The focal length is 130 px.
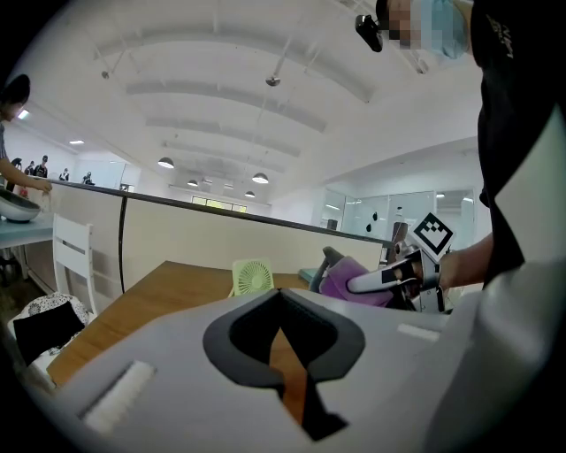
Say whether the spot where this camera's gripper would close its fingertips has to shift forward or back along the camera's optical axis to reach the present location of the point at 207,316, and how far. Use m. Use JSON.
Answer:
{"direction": "back", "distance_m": 0.049}

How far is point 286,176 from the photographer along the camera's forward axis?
5.134m

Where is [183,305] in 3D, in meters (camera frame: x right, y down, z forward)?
(-0.263, 0.217, 0.281)

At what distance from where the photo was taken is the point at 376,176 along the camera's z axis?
2.988 metres

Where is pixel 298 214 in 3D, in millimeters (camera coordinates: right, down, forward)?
(579, -359, 4425)

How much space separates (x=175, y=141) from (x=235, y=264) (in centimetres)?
554.9

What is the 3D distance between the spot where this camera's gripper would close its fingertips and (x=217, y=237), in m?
0.564

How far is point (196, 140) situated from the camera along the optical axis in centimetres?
357.8

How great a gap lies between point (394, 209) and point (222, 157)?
592.2 cm

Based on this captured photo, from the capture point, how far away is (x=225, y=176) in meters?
5.562

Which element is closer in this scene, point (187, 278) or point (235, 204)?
point (187, 278)

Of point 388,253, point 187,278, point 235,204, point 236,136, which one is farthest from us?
point 235,204

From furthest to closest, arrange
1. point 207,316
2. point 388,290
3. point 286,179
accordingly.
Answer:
point 286,179
point 388,290
point 207,316

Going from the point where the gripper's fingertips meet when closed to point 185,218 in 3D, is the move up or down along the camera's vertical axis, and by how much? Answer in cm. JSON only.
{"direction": "up", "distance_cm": 8.2}

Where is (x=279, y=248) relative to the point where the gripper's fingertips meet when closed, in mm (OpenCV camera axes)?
(-14, 67, 583)

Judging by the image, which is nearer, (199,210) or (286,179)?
(199,210)

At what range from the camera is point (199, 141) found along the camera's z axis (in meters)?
3.639

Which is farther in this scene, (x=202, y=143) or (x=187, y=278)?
(x=202, y=143)

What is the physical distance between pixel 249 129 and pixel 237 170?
230.3 cm

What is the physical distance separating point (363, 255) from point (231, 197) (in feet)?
19.093

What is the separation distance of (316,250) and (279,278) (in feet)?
0.930

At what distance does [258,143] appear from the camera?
3.841m

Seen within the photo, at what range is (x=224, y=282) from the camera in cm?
47.6

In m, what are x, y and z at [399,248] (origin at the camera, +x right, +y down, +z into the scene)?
(0.223, 0.043, 0.202)

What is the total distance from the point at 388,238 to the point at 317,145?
3.320 metres

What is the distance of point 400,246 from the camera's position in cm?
19.9

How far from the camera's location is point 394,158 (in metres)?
1.512
